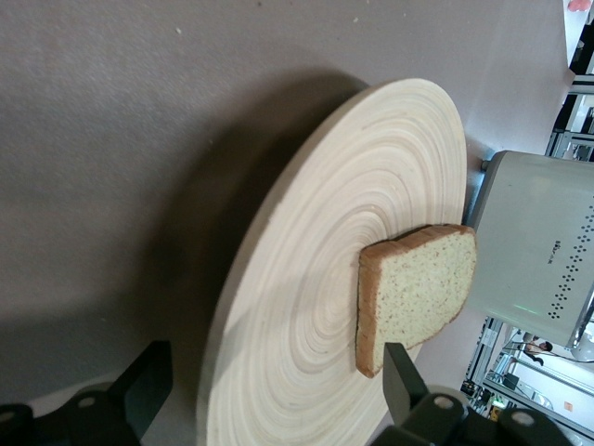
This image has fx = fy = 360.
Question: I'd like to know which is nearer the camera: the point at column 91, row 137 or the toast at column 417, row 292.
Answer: point at column 91, row 137

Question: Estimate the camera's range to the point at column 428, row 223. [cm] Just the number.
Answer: 33

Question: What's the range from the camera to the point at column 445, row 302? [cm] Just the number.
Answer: 35

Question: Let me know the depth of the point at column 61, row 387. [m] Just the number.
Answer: 0.13

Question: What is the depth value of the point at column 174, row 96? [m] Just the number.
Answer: 0.13

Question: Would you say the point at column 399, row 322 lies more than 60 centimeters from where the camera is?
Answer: No.

